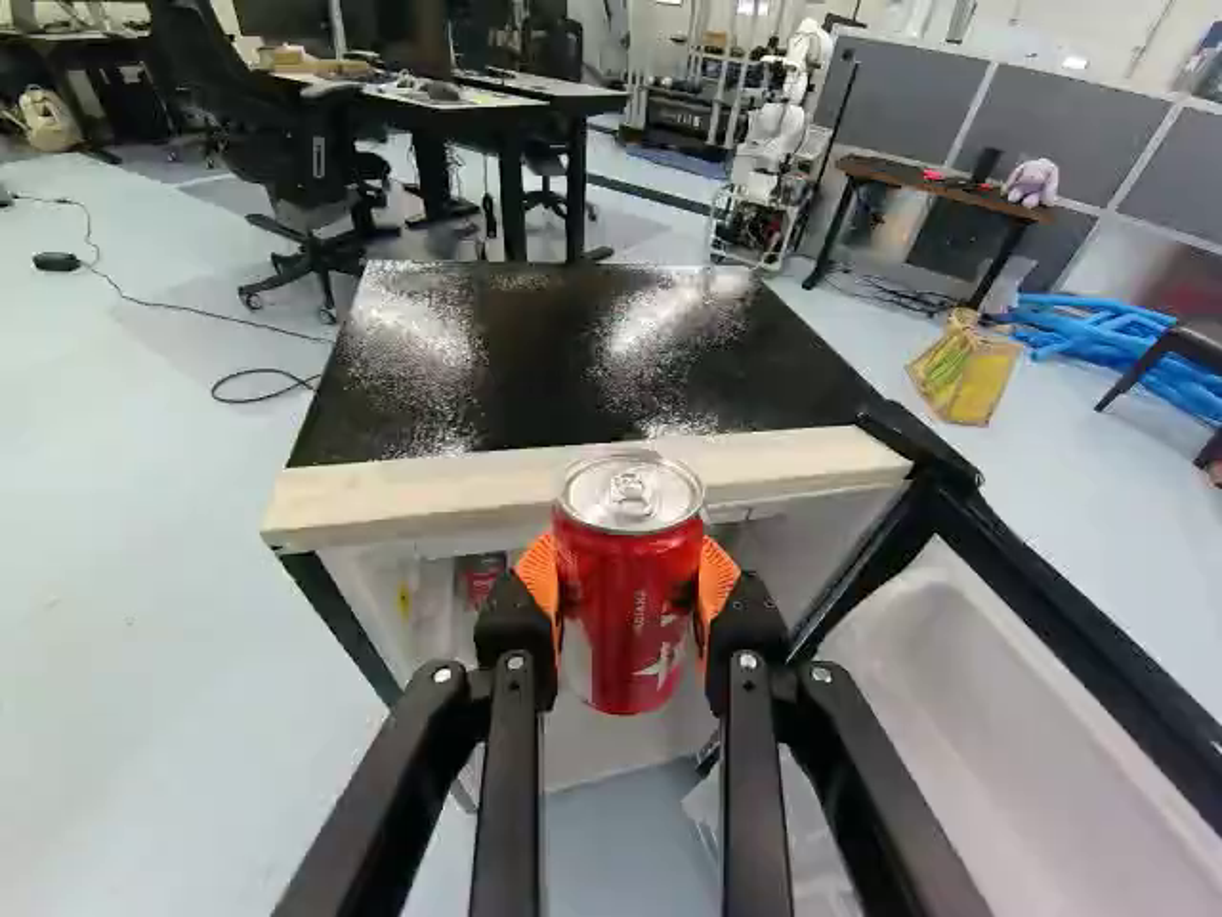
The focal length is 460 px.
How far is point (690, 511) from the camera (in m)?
0.17
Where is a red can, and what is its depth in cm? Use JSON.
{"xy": [625, 516], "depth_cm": 16.4}
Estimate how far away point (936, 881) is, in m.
0.08
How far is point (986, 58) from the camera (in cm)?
224.0
